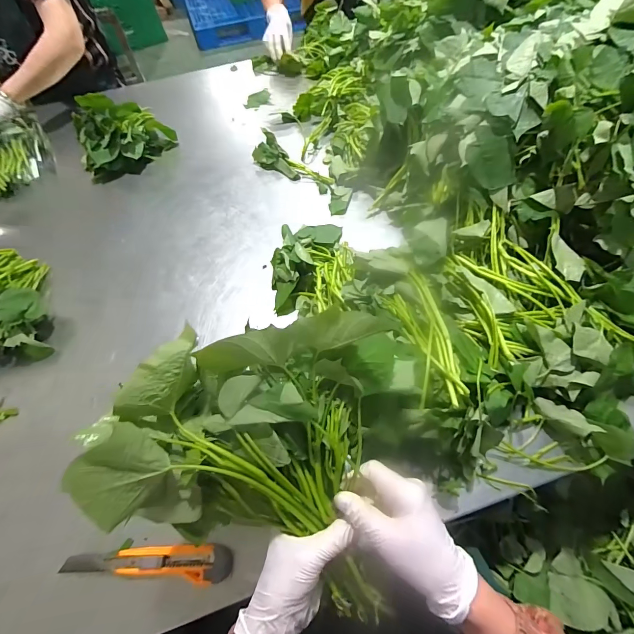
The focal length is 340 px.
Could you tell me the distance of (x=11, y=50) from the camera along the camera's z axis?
0.802m

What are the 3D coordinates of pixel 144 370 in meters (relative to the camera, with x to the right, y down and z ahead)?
(-0.146, 0.045, 0.288)

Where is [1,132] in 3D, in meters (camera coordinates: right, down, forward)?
(-0.679, -0.396, 0.730)

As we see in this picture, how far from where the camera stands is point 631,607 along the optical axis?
504 millimetres

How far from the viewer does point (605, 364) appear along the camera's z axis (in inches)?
16.85

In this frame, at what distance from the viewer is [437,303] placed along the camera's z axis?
0.497m

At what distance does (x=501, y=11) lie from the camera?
59.2 centimetres

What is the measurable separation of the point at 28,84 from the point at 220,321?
726mm

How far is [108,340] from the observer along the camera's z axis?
1.992 ft

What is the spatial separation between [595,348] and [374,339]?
12.36 inches

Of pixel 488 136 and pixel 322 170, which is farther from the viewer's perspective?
pixel 322 170

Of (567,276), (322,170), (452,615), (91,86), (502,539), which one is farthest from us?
(91,86)

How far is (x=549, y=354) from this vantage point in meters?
0.449

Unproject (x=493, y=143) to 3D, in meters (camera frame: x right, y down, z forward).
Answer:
(0.267, -0.264, 0.515)

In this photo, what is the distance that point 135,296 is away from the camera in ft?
1.984

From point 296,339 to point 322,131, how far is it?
26.17 inches

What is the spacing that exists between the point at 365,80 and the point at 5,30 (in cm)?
83.8

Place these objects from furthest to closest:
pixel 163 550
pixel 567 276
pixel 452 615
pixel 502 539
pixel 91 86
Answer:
pixel 91 86 → pixel 502 539 → pixel 567 276 → pixel 163 550 → pixel 452 615

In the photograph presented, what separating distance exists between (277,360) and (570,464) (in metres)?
0.413

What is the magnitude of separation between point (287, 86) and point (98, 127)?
0.521 metres

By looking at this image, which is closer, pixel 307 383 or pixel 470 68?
pixel 307 383

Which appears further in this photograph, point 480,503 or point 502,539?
point 502,539

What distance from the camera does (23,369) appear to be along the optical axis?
1.877ft
